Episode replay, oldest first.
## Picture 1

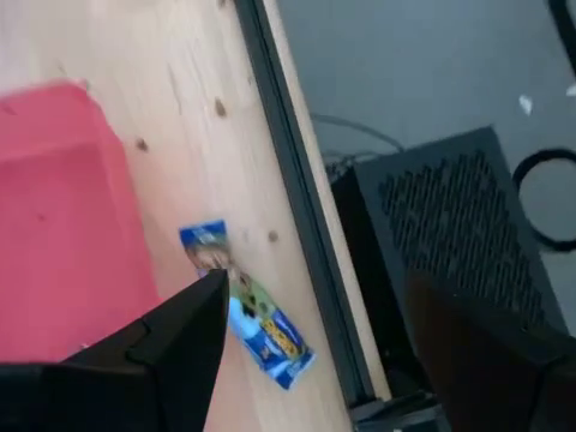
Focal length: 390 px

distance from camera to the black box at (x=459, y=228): 23 in.
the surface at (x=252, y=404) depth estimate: 11 in.
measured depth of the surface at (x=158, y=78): 12 in.
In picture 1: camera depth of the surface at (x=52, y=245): 11 in.
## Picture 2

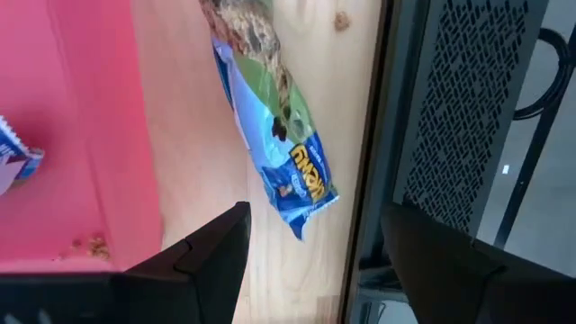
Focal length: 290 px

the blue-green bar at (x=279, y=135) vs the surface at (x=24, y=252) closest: The blue-green bar at (x=279, y=135).
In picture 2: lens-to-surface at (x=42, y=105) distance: 5 in.
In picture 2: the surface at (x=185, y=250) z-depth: 3 in.
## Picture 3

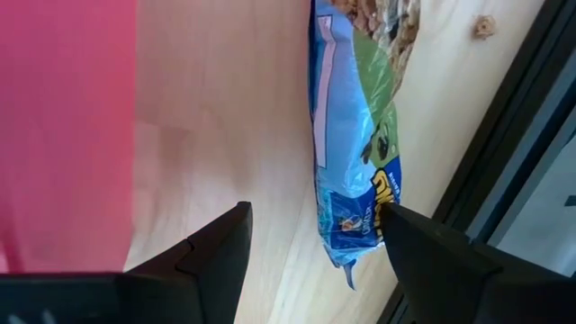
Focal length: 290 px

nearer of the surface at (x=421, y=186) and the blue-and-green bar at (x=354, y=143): The blue-and-green bar at (x=354, y=143).
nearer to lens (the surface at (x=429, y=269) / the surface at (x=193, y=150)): The surface at (x=429, y=269).
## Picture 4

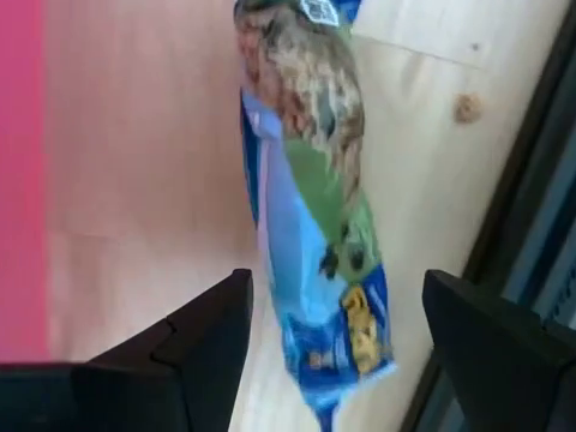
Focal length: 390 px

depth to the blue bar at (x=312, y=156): 3 in.
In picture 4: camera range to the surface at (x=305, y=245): 4 in.
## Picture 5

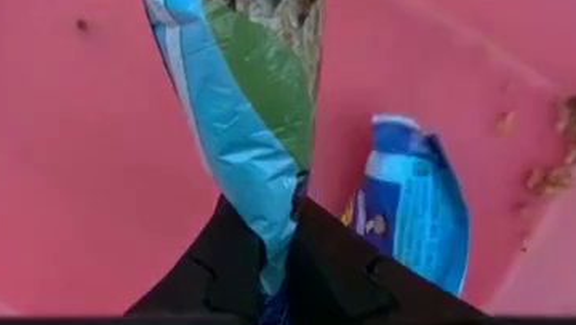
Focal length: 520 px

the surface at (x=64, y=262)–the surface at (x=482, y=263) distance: 6 in.
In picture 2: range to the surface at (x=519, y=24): 5 in.
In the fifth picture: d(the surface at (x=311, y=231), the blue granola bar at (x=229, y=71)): 1 in.
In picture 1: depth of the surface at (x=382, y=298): 23 in.
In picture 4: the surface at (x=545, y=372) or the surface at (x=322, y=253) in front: The surface at (x=545, y=372).
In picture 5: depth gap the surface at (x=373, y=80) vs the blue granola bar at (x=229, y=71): 4 in.
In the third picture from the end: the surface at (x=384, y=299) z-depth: 6 in.
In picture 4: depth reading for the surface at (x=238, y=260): 5 in.
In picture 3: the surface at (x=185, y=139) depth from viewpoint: 4 in.
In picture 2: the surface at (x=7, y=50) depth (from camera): 5 in.
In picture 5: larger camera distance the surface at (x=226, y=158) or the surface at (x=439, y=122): The surface at (x=439, y=122).
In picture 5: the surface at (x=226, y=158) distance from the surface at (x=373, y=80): 5 in.
